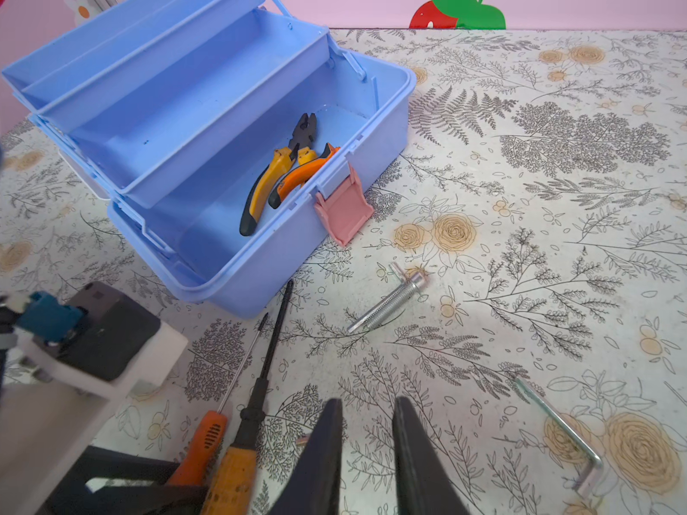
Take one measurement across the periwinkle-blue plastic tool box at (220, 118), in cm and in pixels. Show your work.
Actual span ≈ 24.9 cm
Endpoints: (107, 211), (329, 30)
Span in the image = sqrt((329 - 107)^2 + (211 - 30)^2) = 286 px
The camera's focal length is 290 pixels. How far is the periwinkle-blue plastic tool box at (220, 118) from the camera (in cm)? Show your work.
Depth = focal length * actual span / span in the image = 290 * 24.9 / 286 = 25.2 cm
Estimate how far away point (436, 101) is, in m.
0.360
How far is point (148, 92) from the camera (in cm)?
28.2
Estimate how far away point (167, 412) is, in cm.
22.9
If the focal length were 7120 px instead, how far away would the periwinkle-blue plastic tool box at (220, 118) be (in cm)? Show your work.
Depth = focal length * actual span / span in the image = 7120 * 24.9 / 286 = 619.9 cm
